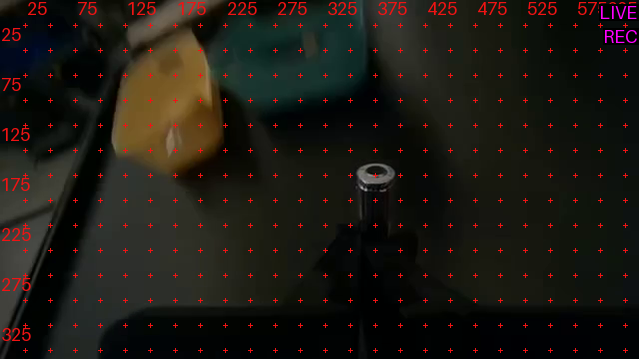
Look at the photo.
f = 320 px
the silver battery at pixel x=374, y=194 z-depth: 9 cm
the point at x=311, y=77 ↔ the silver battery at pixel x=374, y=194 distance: 24 cm
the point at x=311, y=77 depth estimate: 31 cm
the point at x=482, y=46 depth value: 27 cm
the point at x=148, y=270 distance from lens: 31 cm
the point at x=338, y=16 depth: 34 cm
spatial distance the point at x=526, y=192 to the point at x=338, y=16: 26 cm
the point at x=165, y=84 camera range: 40 cm
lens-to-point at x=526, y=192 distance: 20 cm
